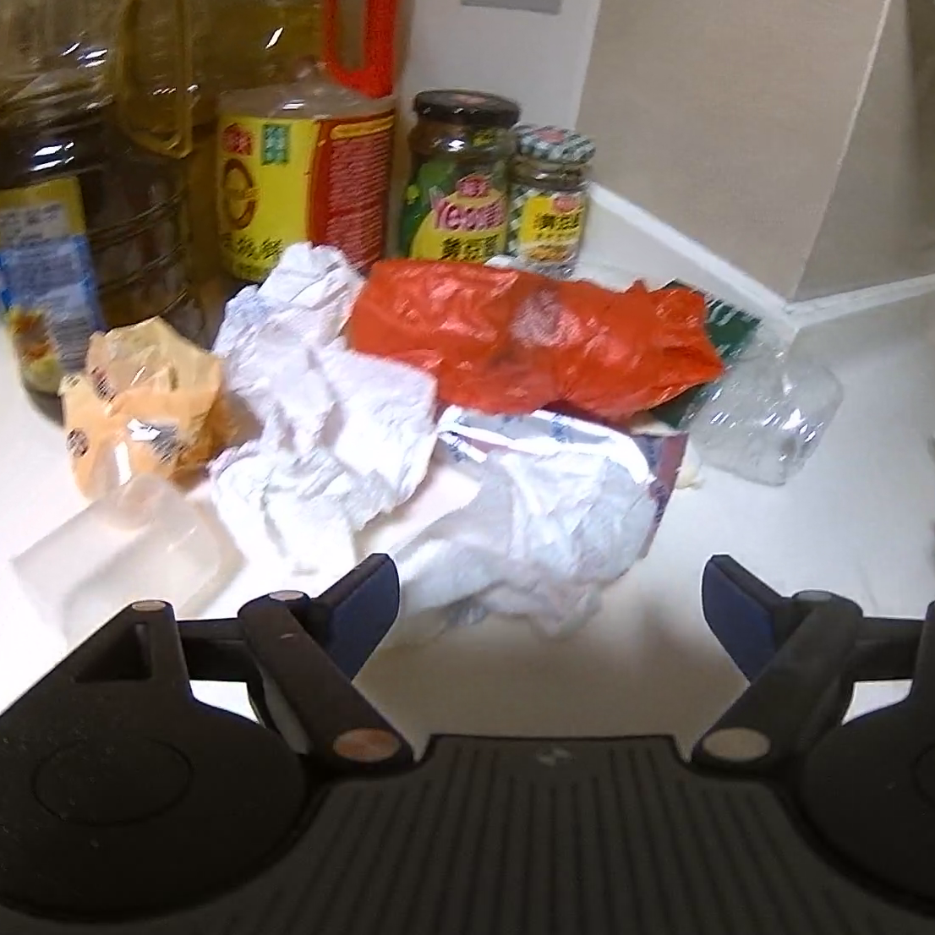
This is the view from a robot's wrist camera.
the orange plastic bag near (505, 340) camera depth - 24 centimeters.
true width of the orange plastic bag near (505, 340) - 6 centimeters.
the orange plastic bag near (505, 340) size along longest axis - 16 centimeters.
